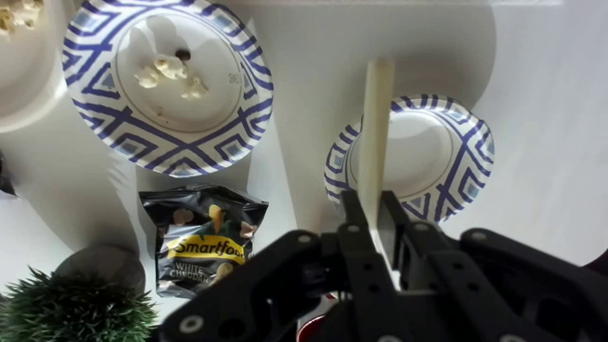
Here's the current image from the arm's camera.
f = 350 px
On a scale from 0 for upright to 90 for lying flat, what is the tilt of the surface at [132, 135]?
29°.
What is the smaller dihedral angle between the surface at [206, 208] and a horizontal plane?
6°.
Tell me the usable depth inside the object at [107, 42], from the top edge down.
3.6 cm.
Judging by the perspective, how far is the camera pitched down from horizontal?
56°.
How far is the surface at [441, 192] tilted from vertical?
25°.
